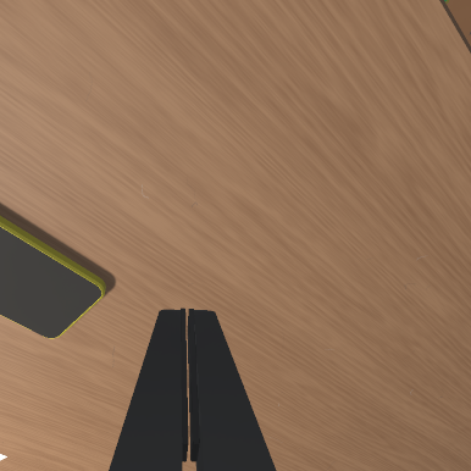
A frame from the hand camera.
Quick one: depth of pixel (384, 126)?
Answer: ~19.6 cm.
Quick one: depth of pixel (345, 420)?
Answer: ~38.4 cm.
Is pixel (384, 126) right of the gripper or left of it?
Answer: Right.
